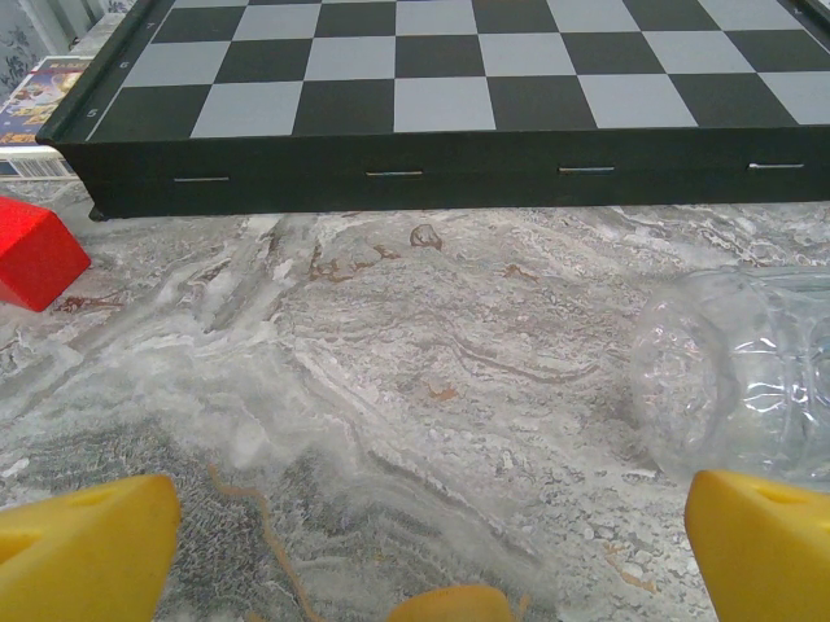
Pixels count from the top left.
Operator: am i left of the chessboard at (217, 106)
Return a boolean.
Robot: false
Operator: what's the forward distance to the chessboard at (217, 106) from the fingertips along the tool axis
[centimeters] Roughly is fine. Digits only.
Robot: 16
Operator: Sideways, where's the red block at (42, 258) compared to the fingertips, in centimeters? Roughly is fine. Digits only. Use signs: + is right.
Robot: -15
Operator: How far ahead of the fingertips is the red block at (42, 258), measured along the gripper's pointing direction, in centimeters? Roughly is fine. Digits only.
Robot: 11
